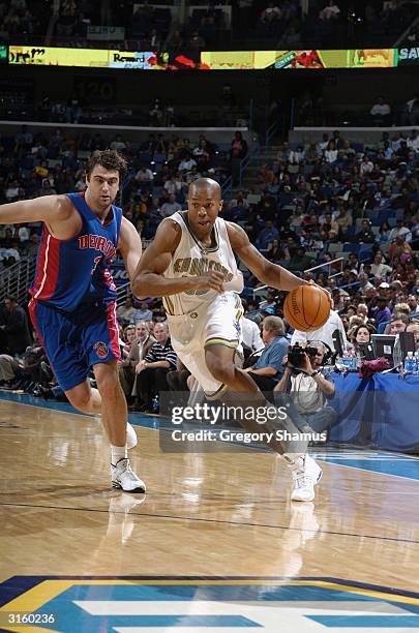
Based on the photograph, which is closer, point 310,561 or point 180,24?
point 310,561

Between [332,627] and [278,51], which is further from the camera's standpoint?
[278,51]

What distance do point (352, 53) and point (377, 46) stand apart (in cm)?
69

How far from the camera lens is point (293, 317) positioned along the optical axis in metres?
5.72

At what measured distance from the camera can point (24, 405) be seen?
12.2 metres

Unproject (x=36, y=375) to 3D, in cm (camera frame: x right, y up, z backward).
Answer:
(-274, -94, -1452)

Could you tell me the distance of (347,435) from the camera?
912cm

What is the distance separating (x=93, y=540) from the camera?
4141 millimetres

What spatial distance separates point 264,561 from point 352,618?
0.81 metres

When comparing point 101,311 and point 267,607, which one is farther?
point 101,311

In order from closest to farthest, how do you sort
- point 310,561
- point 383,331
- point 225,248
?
point 310,561, point 225,248, point 383,331

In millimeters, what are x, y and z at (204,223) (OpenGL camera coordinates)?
(-31, 546, -5395)

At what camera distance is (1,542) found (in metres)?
4.08

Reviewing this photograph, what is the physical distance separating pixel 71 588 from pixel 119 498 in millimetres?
2041

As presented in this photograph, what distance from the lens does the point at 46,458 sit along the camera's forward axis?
7059 millimetres

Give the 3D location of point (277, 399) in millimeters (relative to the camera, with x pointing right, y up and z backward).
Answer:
(652, -795, -8727)

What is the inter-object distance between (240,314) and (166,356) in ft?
20.5

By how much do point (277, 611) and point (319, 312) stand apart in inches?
108

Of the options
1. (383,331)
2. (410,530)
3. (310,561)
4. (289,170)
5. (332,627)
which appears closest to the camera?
(332,627)

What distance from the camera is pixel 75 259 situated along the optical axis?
5.57 meters

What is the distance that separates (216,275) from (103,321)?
105 centimetres

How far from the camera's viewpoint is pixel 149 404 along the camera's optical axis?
1209cm

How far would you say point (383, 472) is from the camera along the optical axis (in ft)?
23.2
